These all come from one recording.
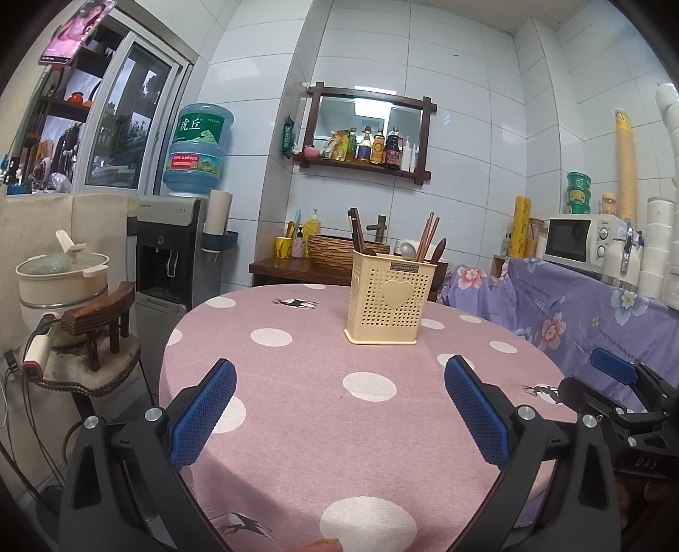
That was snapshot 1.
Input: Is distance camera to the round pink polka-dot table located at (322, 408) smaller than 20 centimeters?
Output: no
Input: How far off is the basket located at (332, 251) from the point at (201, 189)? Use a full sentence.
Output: The segment joining the point at (201, 189) and the basket located at (332, 251) has a length of 62.3 centimeters.
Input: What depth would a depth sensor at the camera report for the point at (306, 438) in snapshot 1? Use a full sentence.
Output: Relative to the camera, the point at (306, 438) in snapshot 1 sits at a depth of 21.9 centimeters.
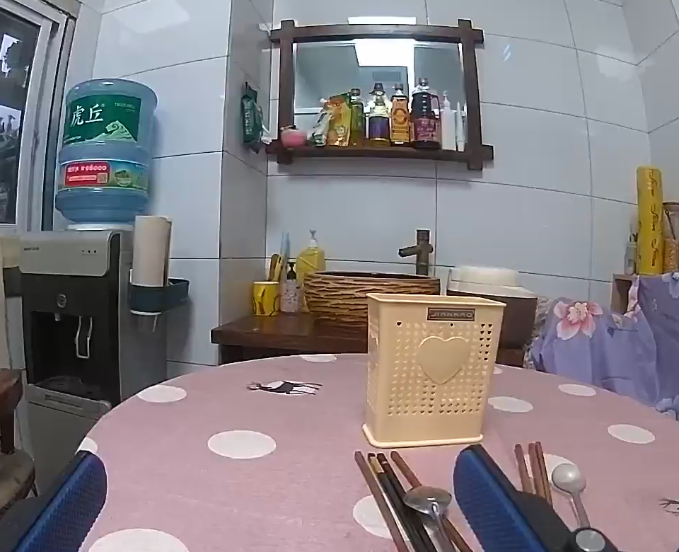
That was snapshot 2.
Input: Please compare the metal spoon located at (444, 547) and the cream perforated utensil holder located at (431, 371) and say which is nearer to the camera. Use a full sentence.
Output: Looking at the metal spoon located at (444, 547) and the cream perforated utensil holder located at (431, 371), the camera sits closer to the metal spoon.
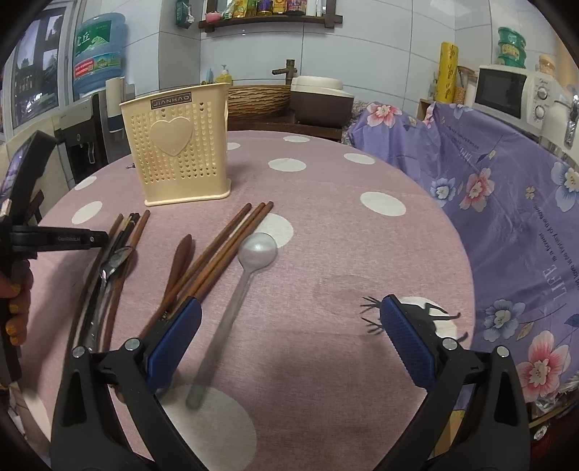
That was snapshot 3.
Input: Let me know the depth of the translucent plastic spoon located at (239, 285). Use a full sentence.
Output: Relative to the camera, the translucent plastic spoon located at (239, 285) sits at a depth of 18.7 centimeters.
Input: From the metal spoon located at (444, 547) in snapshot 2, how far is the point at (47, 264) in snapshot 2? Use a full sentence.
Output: Measured in 3D, the distance from the metal spoon located at (444, 547) in snapshot 2 to the point at (47, 264) in snapshot 2 is 105.6 centimeters.
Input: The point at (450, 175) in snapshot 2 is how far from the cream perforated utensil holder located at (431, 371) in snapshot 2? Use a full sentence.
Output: The estimated distance from the point at (450, 175) in snapshot 2 to the cream perforated utensil holder located at (431, 371) in snapshot 2 is 117.1 centimeters.
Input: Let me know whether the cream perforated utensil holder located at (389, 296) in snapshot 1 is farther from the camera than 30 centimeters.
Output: yes
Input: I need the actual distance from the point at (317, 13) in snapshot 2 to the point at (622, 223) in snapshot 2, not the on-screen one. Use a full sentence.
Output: As the crow flies, the point at (317, 13) in snapshot 2 to the point at (622, 223) in snapshot 2 is 140.6 centimeters.
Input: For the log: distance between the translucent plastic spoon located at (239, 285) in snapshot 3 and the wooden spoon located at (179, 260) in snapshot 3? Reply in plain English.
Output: Straight-line distance, the translucent plastic spoon located at (239, 285) in snapshot 3 to the wooden spoon located at (179, 260) in snapshot 3: 6.4 centimeters.
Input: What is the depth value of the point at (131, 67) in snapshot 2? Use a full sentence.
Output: The point at (131, 67) in snapshot 2 is at a depth of 117.8 centimeters.
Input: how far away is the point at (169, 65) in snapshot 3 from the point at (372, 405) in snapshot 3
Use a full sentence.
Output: The real-world distance between the point at (372, 405) in snapshot 3 and the point at (169, 65) in snapshot 3 is approximately 127.8 centimeters.
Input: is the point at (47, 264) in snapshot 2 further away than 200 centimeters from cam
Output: no
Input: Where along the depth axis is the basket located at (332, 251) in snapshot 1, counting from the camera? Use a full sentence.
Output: The basket located at (332, 251) in snapshot 1 sits 108.5 centimeters from the camera.
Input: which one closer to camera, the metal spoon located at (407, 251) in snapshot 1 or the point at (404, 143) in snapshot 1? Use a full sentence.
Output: Between the point at (404, 143) in snapshot 1 and the metal spoon located at (407, 251) in snapshot 1, the nearer to the camera turns out to be the metal spoon located at (407, 251) in snapshot 1.
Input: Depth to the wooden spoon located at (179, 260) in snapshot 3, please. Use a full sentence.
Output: The wooden spoon located at (179, 260) in snapshot 3 has a depth from the camera of 19.2 centimeters.
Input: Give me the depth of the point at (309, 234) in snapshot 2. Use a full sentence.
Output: Looking through the camera, the point at (309, 234) in snapshot 2 is about 154.5 centimeters away.
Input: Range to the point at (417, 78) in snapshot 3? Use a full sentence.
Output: The camera is separated from the point at (417, 78) in snapshot 3 by 88.5 centimeters.
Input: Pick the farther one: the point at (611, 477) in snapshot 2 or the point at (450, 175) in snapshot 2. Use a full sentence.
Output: Of the two, the point at (611, 477) in snapshot 2 and the point at (450, 175) in snapshot 2, the farther is the point at (450, 175) in snapshot 2.
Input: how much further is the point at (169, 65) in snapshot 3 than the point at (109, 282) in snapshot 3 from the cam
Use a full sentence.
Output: Behind the point at (109, 282) in snapshot 3, at a greater camera distance, sits the point at (169, 65) in snapshot 3, by 55.4 centimeters.
